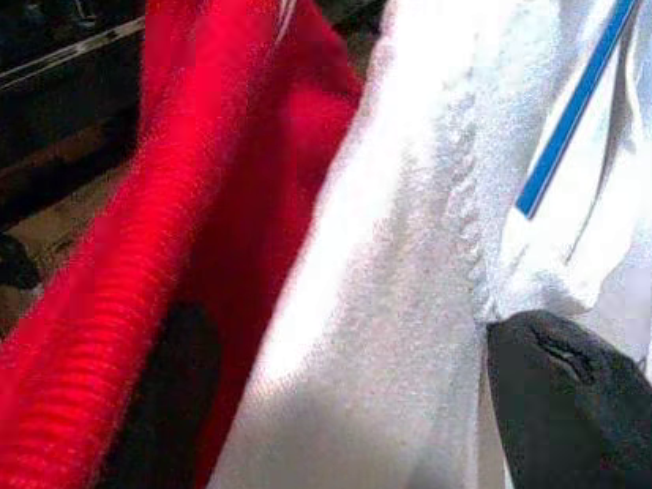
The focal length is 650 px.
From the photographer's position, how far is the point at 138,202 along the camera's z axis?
0.230 ft

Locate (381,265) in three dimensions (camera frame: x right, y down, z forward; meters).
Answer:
(0.007, 0.003, 0.081)

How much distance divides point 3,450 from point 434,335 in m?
0.06

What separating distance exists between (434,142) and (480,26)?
0.055ft

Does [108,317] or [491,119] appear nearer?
[108,317]

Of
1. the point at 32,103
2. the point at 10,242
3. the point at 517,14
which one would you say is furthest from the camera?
the point at 10,242

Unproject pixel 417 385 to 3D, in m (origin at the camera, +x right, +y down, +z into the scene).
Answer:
(0.013, 0.020, 0.091)

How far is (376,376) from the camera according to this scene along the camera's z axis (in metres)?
0.09

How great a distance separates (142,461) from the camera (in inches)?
2.51

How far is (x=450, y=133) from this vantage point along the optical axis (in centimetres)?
8.6

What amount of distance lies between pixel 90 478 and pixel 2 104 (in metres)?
0.46

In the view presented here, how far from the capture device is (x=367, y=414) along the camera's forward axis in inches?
3.38

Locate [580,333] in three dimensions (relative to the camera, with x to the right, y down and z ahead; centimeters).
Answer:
(3.3, 1.2, 8.3)

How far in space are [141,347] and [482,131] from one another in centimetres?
5.5

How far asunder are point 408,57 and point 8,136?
453 mm

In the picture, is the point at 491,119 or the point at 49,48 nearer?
the point at 491,119

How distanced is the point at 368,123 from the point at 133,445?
0.158 feet

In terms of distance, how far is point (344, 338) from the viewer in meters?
0.08

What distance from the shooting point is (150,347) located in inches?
2.71

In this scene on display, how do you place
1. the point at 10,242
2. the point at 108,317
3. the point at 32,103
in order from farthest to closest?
the point at 10,242 > the point at 32,103 > the point at 108,317

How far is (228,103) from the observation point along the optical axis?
0.259ft

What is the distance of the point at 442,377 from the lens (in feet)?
0.31

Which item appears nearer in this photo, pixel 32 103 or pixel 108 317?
pixel 108 317
